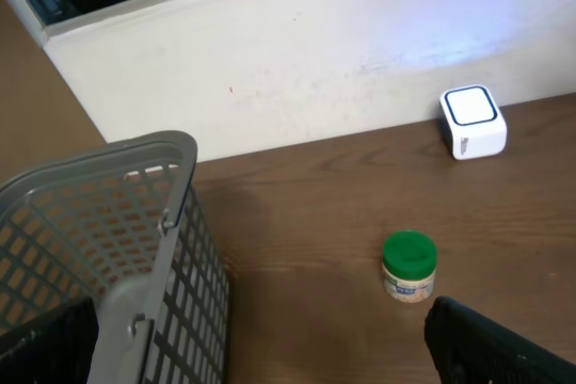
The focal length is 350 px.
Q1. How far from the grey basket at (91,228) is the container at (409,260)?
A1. About 458 millimetres

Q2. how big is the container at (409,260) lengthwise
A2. About 99 millimetres

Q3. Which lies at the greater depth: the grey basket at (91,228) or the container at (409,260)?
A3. The grey basket

